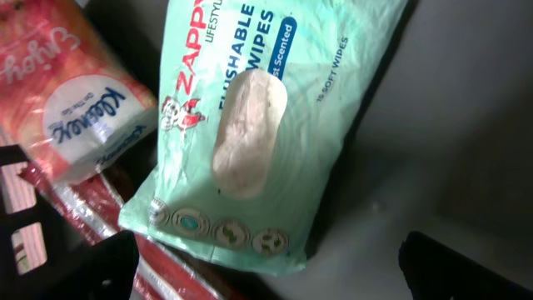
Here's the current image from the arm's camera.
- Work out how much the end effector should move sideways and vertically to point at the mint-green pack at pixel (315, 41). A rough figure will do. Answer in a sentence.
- I'd say 2 cm to the right and 7 cm up.
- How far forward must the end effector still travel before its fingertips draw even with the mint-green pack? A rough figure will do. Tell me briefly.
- 2 cm along the approach axis.
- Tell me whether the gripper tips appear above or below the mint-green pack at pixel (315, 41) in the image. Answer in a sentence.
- In the image, the gripper tips are below the mint-green pack at pixel (315, 41).
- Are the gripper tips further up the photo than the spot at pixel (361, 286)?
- Yes.
